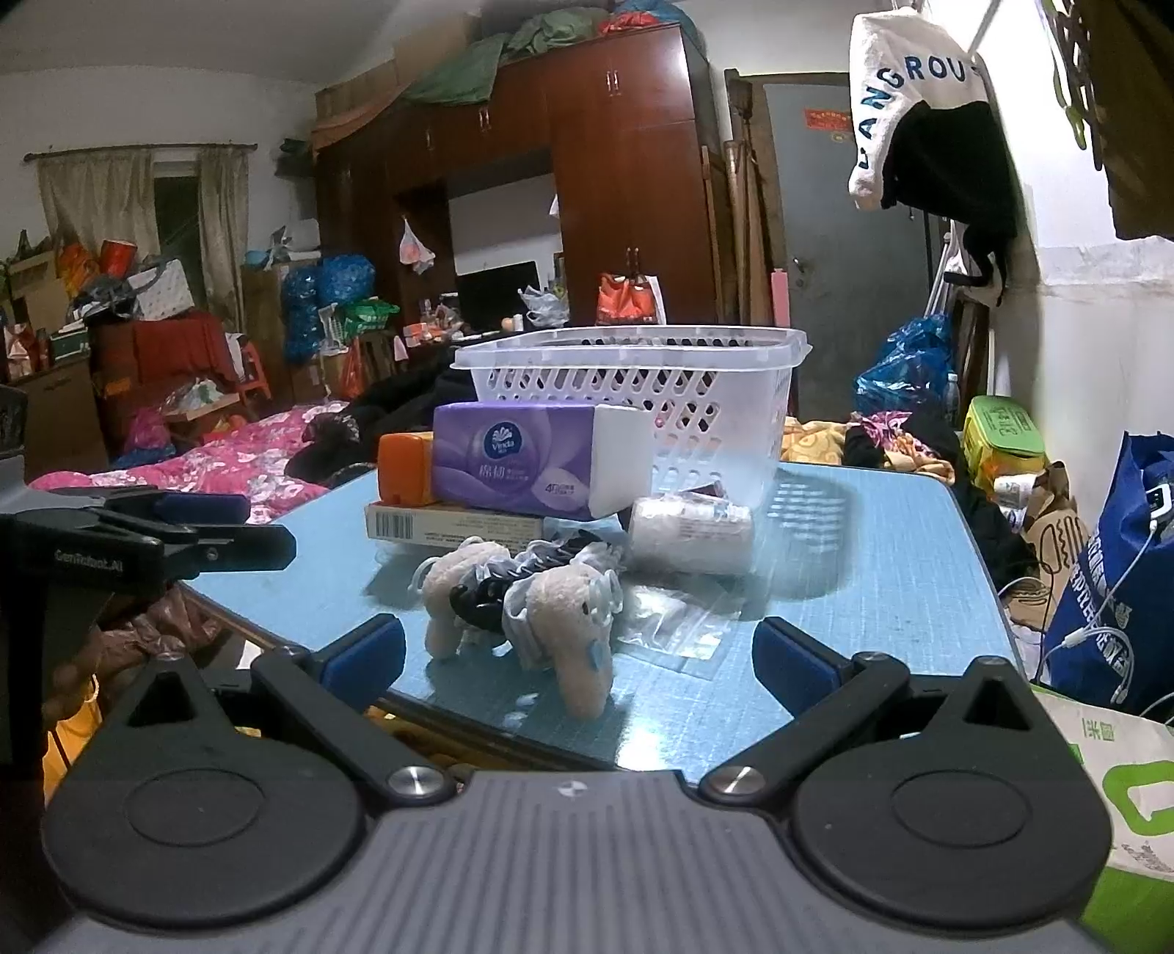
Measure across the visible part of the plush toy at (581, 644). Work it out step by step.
Actual span ≈ 5.9 cm
Opposite edges: (545, 571), (607, 697)
Span in the image = √((607 - 545)² + (697 - 571)²) = 140 px
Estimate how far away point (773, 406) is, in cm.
38.0
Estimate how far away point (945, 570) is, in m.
0.296
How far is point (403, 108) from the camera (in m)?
2.668
